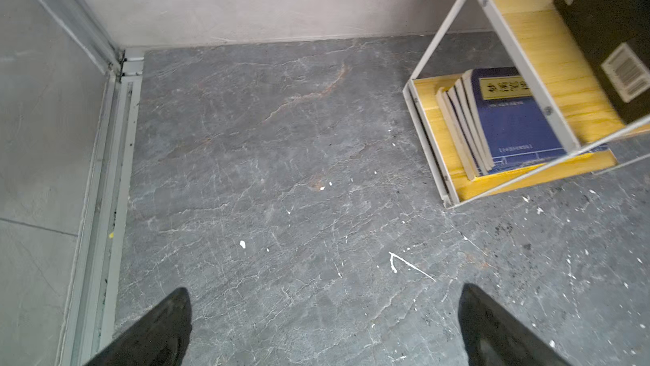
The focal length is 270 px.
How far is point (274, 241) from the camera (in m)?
0.366
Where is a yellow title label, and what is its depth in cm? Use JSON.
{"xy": [497, 87], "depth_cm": 38.5}
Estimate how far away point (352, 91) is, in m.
0.474
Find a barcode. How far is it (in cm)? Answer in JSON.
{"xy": [628, 74], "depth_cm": 22.3}
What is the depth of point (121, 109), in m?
0.434
